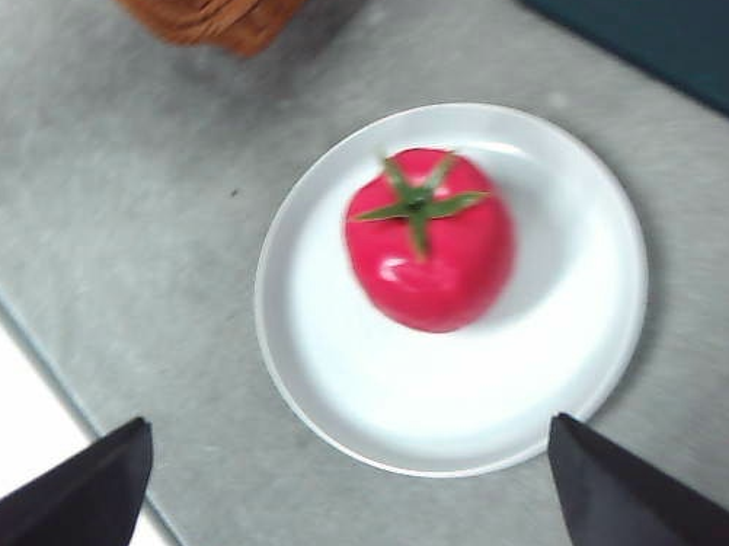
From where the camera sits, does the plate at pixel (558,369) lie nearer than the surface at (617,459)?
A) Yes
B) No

B)

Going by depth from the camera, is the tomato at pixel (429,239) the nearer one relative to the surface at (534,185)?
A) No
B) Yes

B)

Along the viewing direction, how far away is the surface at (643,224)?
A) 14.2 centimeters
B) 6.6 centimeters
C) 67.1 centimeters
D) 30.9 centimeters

D)

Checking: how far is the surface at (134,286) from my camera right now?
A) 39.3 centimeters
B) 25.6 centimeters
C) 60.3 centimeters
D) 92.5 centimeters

A)

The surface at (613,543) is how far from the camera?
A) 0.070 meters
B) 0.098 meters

B)

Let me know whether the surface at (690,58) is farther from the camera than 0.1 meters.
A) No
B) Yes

B)

